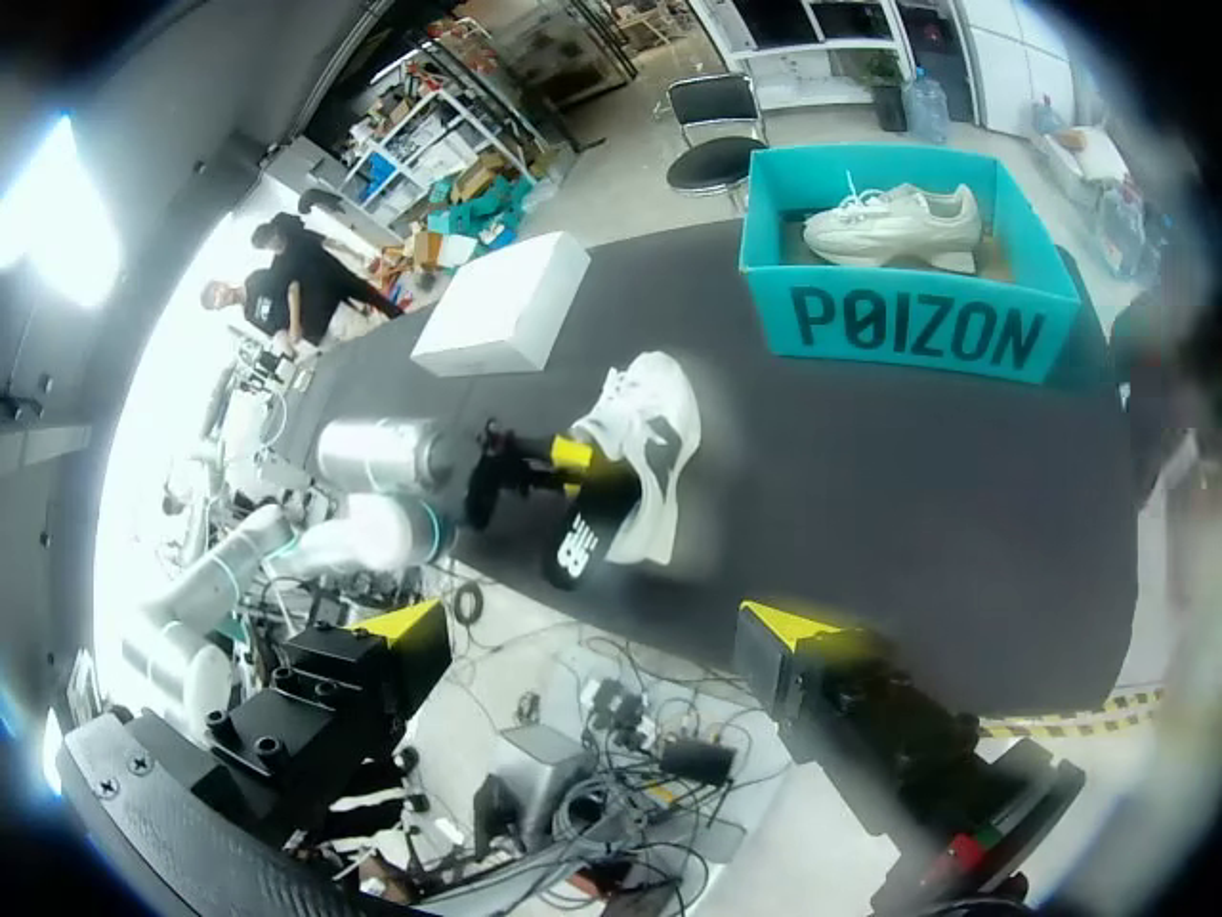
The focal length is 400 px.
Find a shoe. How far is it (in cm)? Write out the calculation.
Position in the image: (642, 421)
Opposite edges: (622, 371), (671, 558)
Size in pixels = √((671 - 622)² + (558 - 371)²) = 193 px
Real size ≈ 24.4 cm
Depth = focal length · real size / size in pixels = 400 · 24.4 / 193 = 50.6 cm
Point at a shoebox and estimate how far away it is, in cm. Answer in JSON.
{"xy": [499, 316], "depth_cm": 69.7}
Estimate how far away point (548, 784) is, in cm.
85.5
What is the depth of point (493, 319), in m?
0.71
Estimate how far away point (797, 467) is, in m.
0.43
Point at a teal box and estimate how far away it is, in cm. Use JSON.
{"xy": [905, 316], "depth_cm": 31.2}
